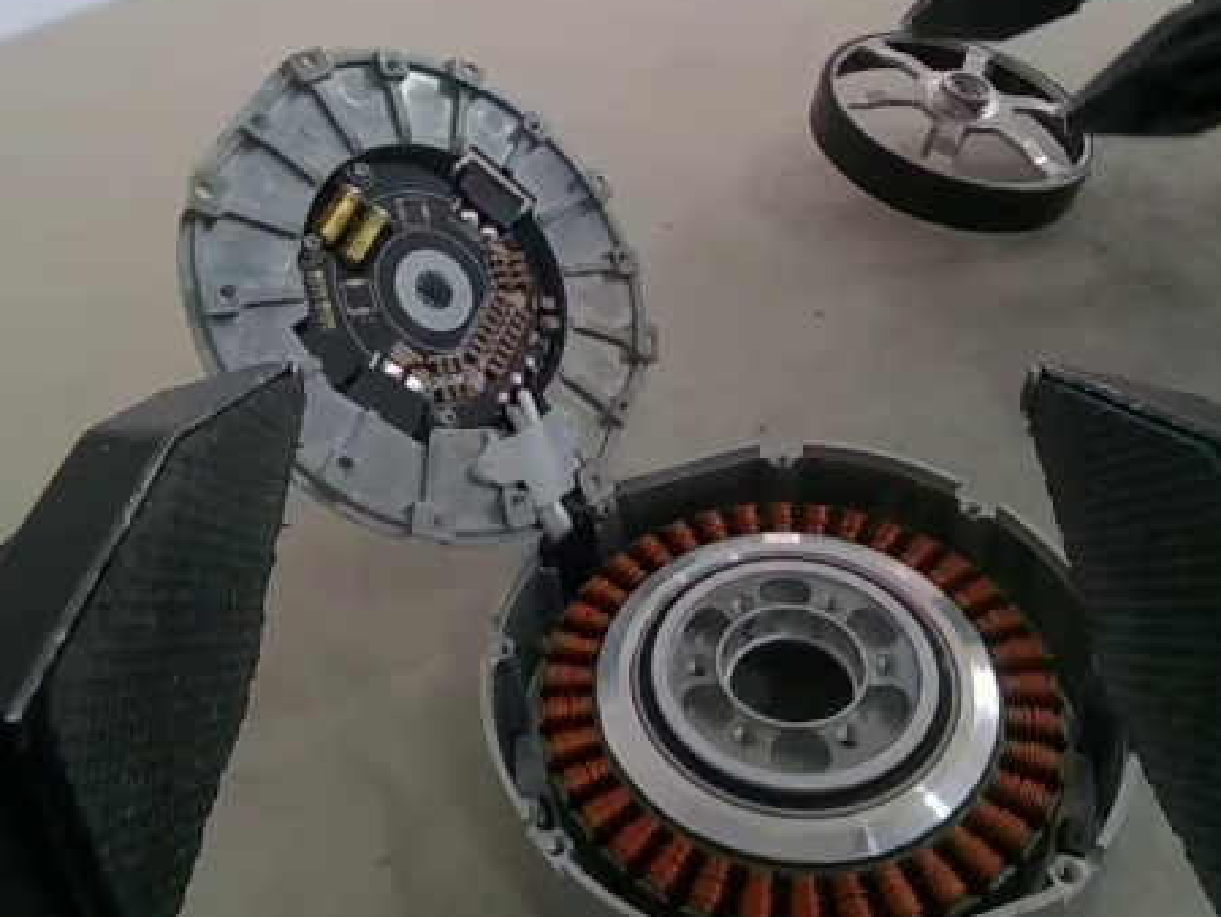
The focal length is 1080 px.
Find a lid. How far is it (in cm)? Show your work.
Location: (392, 231)
Edge pixels: (237, 116), (609, 488)
Size in pixels = sqrt((609 - 237)^2 + (488 - 116)^2) = 526 px
True size: about 8.3 cm
Distance = focal length * true size / size in pixels = 1080 * 8.3 / 526 = 17.0 cm
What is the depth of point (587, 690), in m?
0.16
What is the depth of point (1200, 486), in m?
0.07
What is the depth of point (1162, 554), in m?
0.08
